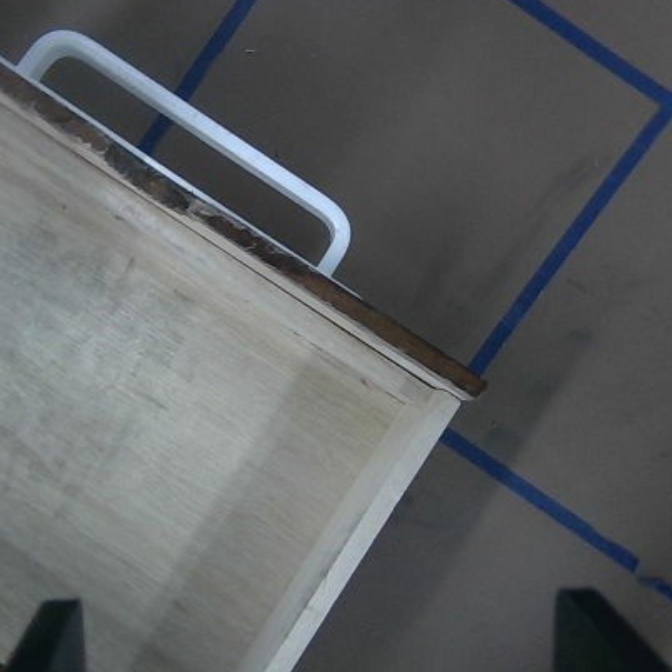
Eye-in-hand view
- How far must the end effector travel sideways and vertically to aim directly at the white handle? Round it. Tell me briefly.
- 0.10 m left and 0.17 m up.
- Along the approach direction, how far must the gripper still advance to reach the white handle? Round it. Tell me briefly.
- Roughly 0.20 m.
